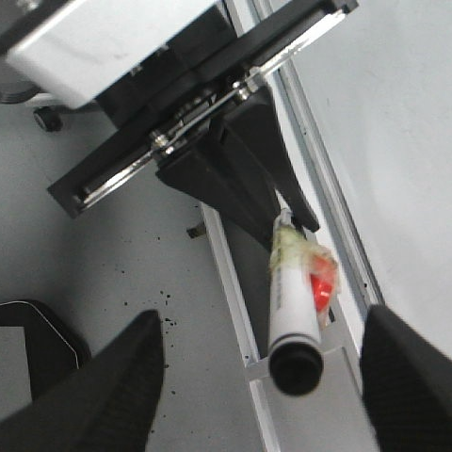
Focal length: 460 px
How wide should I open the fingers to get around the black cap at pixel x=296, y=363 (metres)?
0.014 m.
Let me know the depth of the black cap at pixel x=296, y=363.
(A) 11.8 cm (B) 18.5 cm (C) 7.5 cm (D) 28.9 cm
(A)
